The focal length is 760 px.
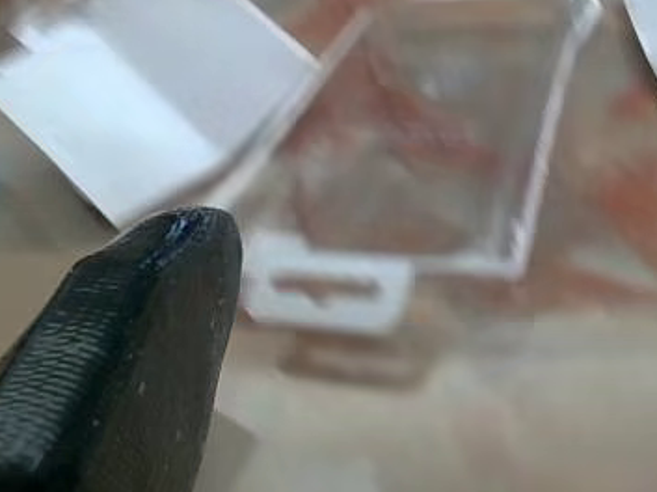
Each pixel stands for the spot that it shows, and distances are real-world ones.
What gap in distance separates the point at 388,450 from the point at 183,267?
0.111 metres

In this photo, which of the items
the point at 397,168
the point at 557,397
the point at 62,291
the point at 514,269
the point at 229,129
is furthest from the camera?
the point at 229,129

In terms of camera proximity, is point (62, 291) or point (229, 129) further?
point (229, 129)

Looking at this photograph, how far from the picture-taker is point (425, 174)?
0.836 ft

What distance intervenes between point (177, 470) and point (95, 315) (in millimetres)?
21

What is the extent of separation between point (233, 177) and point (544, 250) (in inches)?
4.93

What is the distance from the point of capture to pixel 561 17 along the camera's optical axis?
0.305 meters

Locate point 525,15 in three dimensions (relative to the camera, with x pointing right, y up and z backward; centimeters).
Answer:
(8.6, 10.0, -31.5)

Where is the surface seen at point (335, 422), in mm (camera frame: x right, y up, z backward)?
(2, -43, -191)

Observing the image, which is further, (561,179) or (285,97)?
(285,97)

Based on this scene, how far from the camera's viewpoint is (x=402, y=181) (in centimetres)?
25.5

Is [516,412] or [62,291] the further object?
[516,412]

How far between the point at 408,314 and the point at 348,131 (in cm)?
10.3

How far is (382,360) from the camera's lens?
201 millimetres

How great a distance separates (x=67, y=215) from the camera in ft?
1.012

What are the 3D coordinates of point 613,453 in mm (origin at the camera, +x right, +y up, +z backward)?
(61, -45, -161)

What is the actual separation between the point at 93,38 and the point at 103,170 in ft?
0.204

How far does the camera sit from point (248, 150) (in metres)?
0.296

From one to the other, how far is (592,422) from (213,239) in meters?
0.110

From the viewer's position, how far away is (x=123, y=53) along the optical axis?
0.308 metres

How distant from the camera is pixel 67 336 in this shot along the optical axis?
0.227 feet

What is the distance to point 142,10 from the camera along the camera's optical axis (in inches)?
12.38

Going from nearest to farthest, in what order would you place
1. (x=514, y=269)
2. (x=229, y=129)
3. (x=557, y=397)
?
1. (x=557, y=397)
2. (x=514, y=269)
3. (x=229, y=129)
